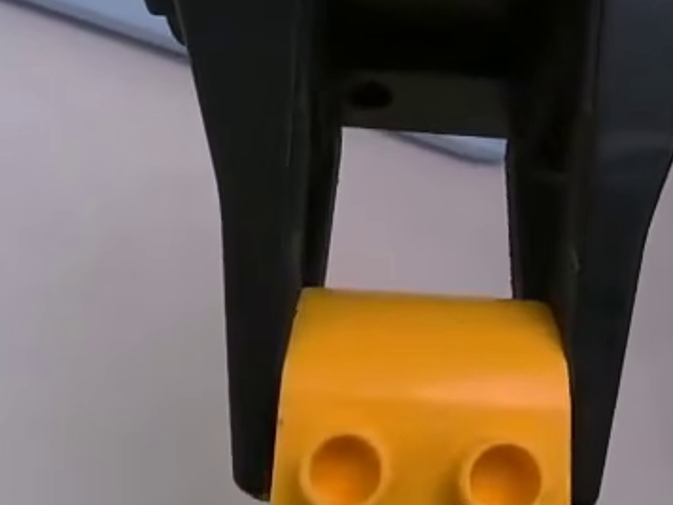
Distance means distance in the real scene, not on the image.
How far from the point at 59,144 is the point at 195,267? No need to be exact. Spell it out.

ten centimetres

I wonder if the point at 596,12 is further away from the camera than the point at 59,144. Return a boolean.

false

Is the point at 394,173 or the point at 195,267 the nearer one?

the point at 195,267

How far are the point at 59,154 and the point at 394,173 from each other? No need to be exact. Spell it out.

eighteen centimetres

